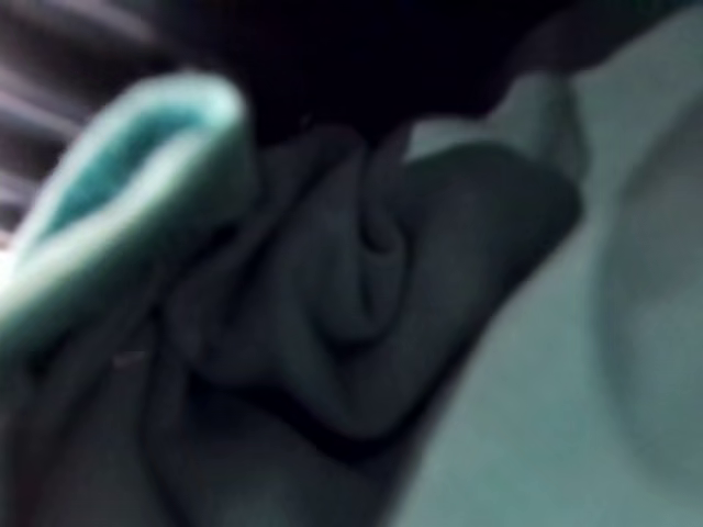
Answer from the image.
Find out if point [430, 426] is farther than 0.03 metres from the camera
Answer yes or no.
yes

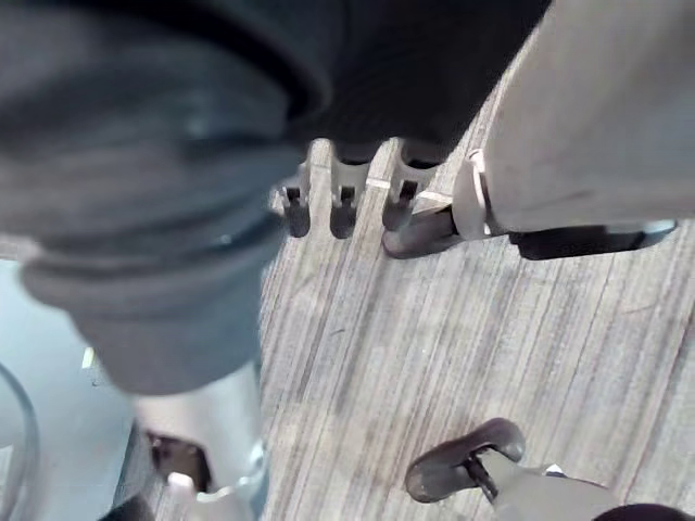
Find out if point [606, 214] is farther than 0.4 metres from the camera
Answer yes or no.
no

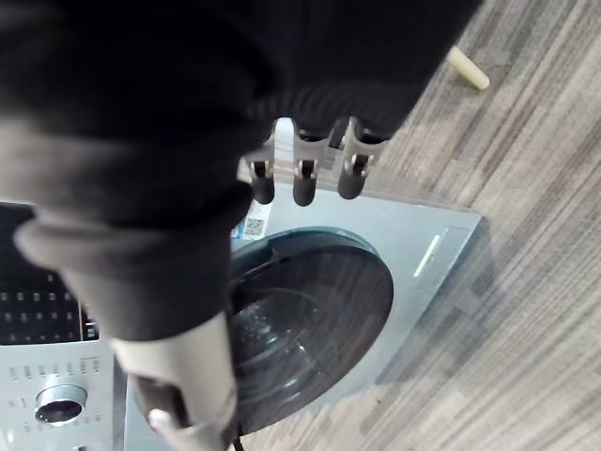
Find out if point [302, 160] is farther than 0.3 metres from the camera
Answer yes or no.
no

